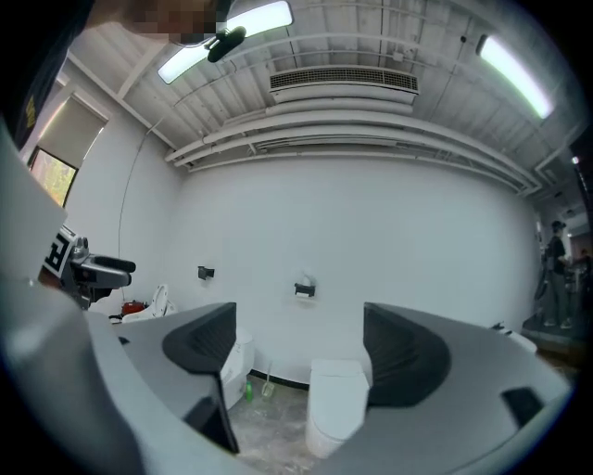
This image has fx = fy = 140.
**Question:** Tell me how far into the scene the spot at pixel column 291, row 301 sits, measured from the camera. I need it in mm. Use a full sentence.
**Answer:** The spot at pixel column 291, row 301 has a depth from the camera of 1147mm.

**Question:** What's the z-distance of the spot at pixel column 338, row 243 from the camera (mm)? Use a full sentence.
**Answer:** Along the camera's viewing axis, the spot at pixel column 338, row 243 is 1180mm out.

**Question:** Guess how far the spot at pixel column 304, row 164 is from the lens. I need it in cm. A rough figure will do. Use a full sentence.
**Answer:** From where the picture was taken, the spot at pixel column 304, row 164 is about 144cm away.

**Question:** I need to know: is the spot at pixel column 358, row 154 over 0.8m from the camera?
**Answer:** Yes

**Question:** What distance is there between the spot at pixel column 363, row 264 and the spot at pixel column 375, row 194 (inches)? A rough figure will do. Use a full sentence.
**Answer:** The spot at pixel column 363, row 264 and the spot at pixel column 375, row 194 sit about 27in from each other.

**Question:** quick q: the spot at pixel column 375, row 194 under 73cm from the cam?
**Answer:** No

